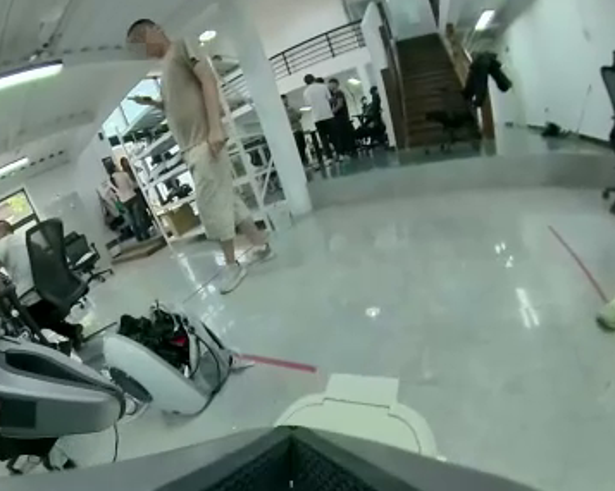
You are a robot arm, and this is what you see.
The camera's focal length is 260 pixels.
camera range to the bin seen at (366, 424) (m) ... 0.3
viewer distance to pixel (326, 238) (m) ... 2.1
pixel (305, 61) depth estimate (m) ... 7.4
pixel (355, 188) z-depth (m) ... 2.9
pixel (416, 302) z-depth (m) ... 1.1
